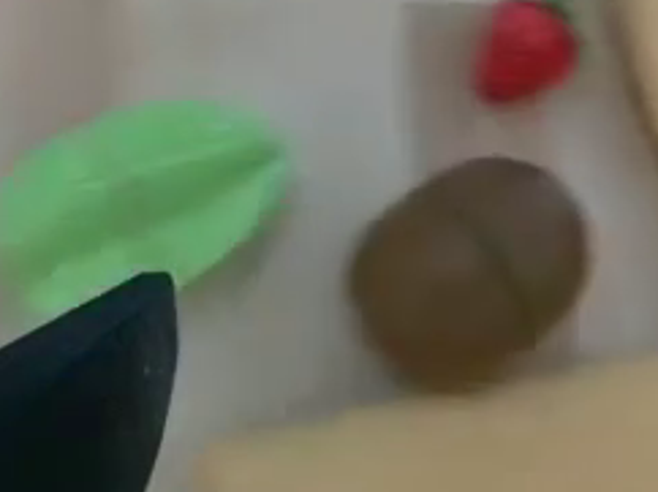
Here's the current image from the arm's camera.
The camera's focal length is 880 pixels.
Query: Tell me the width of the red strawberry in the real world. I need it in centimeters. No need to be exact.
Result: approximately 3 centimetres
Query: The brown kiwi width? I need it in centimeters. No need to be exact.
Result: approximately 6 centimetres
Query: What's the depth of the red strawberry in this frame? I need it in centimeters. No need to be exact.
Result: approximately 26 centimetres
